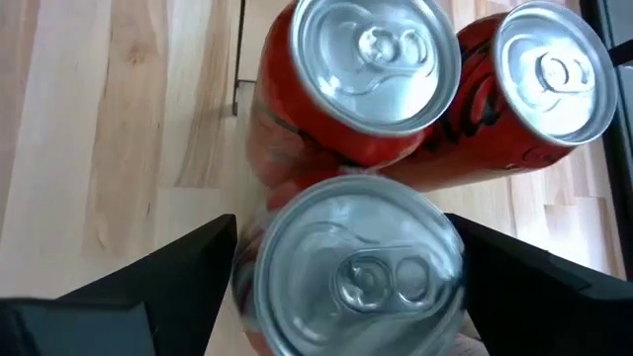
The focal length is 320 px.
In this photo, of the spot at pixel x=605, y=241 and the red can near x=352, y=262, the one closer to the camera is the red can near x=352, y=262.
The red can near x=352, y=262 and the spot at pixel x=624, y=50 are 20.1 cm apart.
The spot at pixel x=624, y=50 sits 17.1 cm from the camera.
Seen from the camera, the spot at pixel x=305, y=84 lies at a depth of 8.6 cm.
